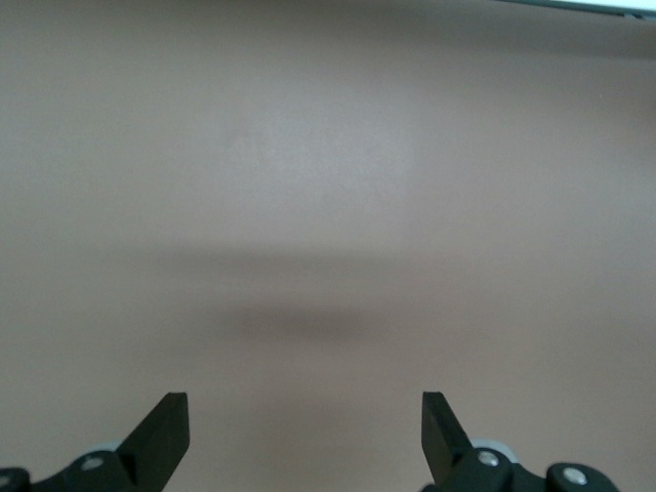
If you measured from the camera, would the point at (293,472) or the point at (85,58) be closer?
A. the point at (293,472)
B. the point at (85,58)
B
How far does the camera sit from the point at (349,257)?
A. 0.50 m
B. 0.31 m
A
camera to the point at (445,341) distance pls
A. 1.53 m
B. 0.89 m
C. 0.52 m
C
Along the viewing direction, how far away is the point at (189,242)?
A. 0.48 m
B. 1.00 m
A
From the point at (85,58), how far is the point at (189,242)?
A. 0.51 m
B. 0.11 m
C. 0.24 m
C
